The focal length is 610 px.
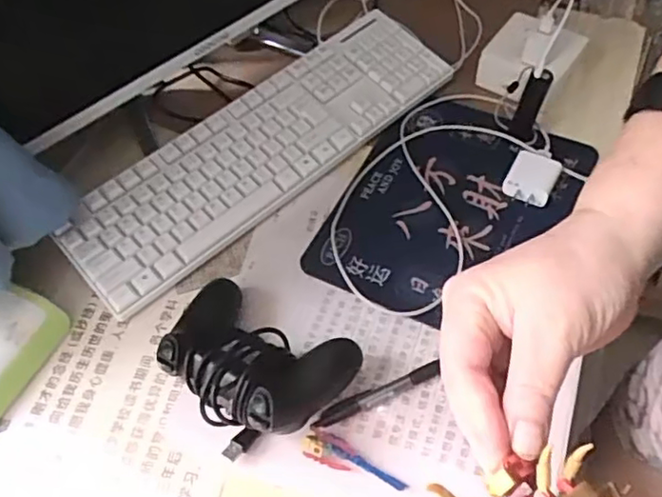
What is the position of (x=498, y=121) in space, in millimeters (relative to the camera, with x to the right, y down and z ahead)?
(175, -132, 640)

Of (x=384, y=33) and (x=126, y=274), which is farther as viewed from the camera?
(x=384, y=33)

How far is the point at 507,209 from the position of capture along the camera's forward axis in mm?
576

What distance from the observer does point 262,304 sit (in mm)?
536

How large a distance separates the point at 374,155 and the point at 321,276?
0.144 m

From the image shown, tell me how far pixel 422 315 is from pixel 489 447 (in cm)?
25.5

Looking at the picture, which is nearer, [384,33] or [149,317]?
[149,317]

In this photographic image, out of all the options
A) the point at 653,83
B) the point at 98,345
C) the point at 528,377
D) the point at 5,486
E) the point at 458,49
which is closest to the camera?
the point at 528,377

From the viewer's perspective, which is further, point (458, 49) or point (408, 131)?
point (458, 49)

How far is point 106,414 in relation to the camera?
1.619 ft

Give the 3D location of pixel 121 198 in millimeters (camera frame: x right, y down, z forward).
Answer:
(-194, -46, 569)

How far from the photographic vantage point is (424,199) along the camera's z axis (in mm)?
588

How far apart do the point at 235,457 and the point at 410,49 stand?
44.3cm

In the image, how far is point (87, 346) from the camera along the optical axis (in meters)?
0.528

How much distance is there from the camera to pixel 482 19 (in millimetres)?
691

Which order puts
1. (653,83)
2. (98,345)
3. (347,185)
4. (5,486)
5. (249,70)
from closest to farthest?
1. (653,83)
2. (5,486)
3. (98,345)
4. (347,185)
5. (249,70)

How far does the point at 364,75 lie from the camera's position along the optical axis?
0.637 metres

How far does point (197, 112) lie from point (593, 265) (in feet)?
1.601

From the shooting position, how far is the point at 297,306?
534 mm

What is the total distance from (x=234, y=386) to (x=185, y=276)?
0.504 feet

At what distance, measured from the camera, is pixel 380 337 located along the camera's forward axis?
514mm

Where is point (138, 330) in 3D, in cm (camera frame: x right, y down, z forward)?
(-16.7, 7.1, 53.2)

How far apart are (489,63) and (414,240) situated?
0.206 metres
